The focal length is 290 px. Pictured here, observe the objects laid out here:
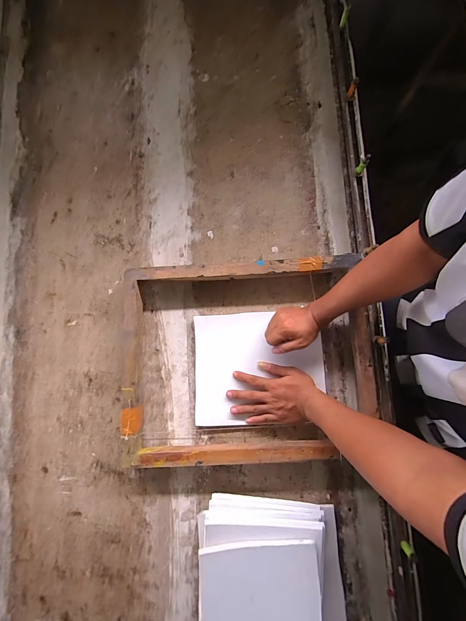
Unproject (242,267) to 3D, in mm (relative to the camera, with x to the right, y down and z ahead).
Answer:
(21, -90, 607)

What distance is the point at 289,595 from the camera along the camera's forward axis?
0.492m

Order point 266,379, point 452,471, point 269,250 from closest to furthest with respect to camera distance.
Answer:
point 452,471
point 266,379
point 269,250

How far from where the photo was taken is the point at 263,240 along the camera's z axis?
659 mm

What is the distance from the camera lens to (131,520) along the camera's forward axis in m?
0.610

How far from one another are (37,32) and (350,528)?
134.1 cm

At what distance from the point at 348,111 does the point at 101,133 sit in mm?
575

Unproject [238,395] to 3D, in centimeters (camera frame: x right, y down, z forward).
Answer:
(1.2, 17.3, 60.3)

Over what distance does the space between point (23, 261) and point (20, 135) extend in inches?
12.49

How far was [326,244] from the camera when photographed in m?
0.648

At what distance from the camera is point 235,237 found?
66.5cm

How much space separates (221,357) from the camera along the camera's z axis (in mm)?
629

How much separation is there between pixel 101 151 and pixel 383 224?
1.345m

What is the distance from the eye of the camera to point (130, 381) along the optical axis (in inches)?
23.62

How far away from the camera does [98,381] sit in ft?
2.121

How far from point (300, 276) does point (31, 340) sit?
615 mm

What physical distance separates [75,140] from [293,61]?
55.8 cm

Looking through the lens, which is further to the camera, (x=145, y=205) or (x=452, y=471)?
(x=145, y=205)

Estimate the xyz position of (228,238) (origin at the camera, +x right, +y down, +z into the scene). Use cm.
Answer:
(-1.1, -16.8, 66.7)

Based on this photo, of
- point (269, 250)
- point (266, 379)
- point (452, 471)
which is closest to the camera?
point (452, 471)

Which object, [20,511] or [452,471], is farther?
[20,511]

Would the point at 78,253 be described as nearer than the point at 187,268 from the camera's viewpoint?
No

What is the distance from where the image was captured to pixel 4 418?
2.104ft
